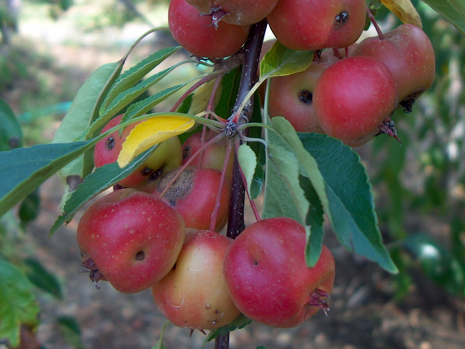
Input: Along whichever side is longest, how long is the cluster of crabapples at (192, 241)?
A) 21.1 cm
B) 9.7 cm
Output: B
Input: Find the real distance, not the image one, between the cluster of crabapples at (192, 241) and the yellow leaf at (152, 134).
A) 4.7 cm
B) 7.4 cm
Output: A
